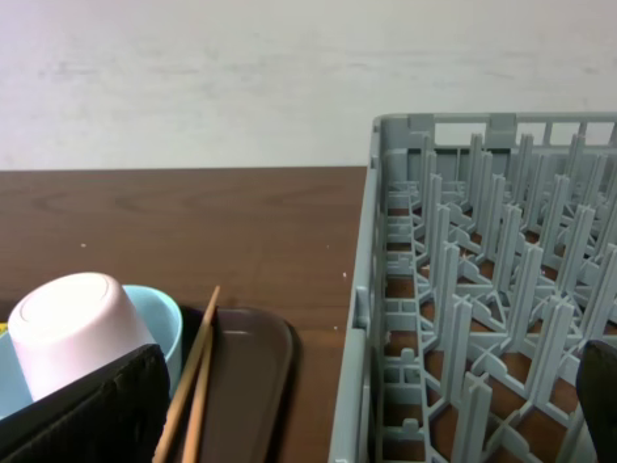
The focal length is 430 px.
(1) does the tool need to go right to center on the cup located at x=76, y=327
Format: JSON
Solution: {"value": false}
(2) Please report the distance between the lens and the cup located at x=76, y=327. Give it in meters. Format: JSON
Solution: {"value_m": 0.229}
